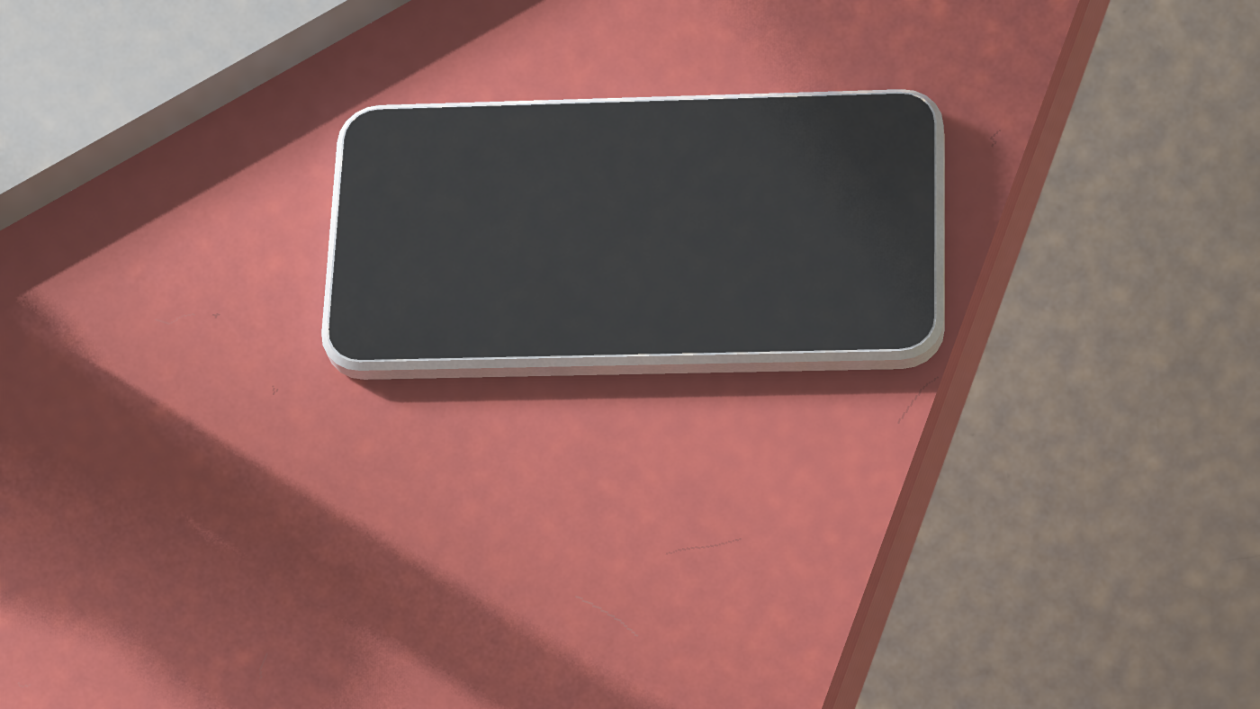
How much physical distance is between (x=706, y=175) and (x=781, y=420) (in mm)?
62

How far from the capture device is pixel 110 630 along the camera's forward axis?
0.772 meters

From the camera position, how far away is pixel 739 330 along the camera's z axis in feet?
2.536

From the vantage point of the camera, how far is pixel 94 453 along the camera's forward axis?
31.13 inches

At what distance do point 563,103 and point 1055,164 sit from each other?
36.68 inches

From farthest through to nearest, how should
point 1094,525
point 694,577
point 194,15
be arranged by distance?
point 1094,525 → point 194,15 → point 694,577

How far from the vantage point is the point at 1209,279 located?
5.477 feet

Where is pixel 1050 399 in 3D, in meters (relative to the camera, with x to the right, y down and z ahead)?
(0.203, 0.022, 1.654)

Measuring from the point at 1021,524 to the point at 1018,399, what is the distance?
65 millimetres

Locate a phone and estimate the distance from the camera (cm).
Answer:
[638,236], 78.6 cm

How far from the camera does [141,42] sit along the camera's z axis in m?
0.819

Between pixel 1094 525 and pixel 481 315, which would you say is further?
pixel 1094 525

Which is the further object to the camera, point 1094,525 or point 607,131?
point 1094,525

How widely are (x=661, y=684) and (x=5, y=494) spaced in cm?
16.1

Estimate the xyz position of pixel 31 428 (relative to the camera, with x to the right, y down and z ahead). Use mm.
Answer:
(-139, 17, 795)

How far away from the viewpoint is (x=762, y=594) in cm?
75.5

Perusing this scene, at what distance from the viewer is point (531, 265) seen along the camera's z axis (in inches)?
30.97

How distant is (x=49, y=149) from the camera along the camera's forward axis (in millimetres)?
810
